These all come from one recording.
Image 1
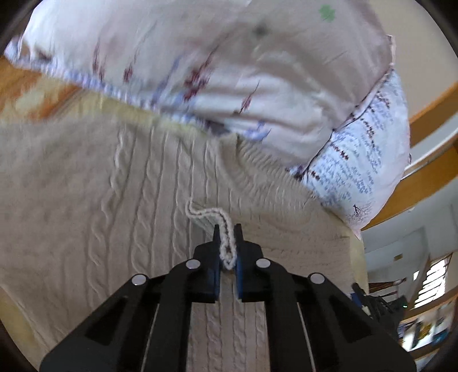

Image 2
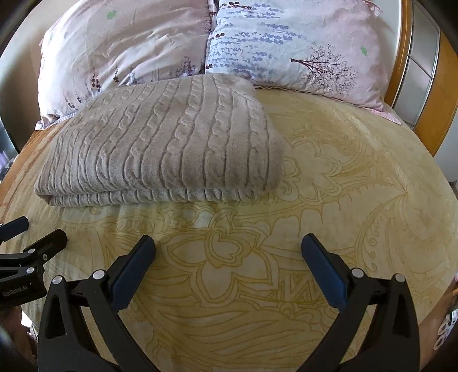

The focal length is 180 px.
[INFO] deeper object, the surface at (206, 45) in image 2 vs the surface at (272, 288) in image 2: the surface at (206, 45) in image 2
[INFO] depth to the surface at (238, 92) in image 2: 0.17 metres
